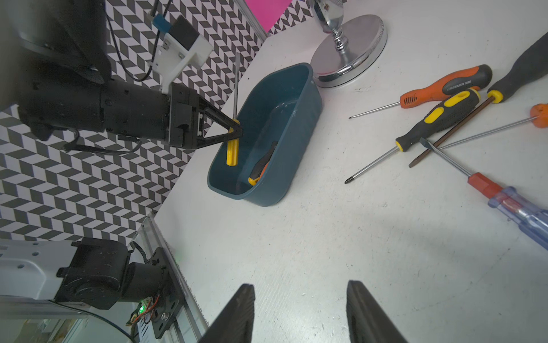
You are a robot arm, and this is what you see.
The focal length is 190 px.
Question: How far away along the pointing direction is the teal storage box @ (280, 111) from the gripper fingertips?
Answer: 0.359 m more.

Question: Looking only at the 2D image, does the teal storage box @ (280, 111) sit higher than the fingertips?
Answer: Yes.

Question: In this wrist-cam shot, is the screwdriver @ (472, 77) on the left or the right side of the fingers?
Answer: Looks like right.

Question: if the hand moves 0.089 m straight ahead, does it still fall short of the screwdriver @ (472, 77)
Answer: yes

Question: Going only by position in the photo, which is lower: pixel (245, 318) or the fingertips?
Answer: Pixel (245, 318) is lower in the photo.

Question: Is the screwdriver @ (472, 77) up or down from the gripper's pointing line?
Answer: Move up.

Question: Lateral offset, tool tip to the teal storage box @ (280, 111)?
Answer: I'd say 0.017 m left.

